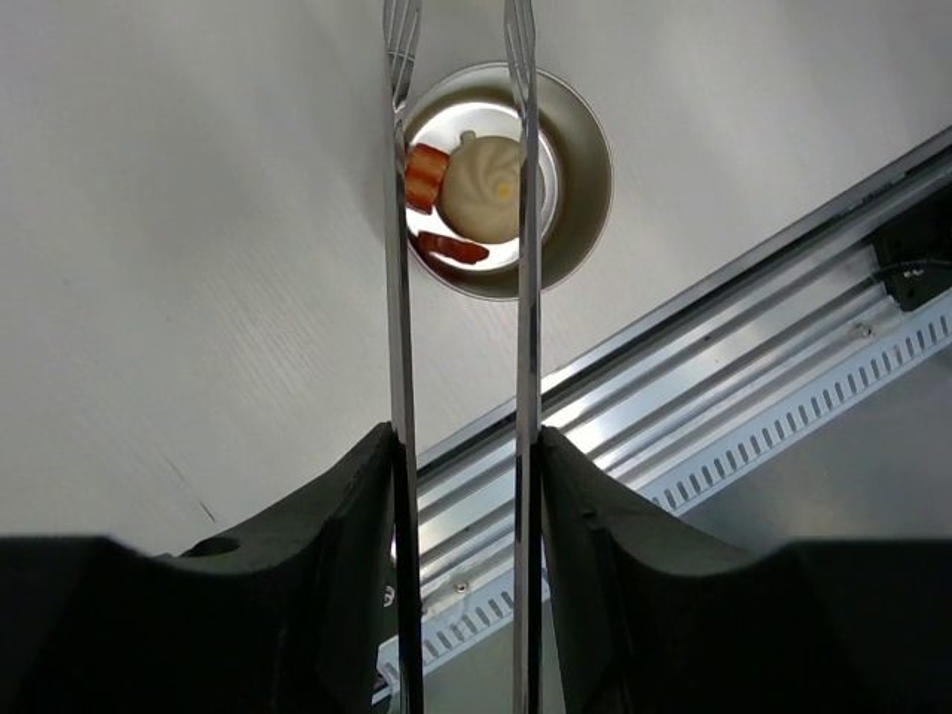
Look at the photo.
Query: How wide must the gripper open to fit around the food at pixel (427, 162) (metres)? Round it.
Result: 0.02 metres
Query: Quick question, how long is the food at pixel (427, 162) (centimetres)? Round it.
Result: 3 centimetres
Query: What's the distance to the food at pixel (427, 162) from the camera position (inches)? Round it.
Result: 12 inches
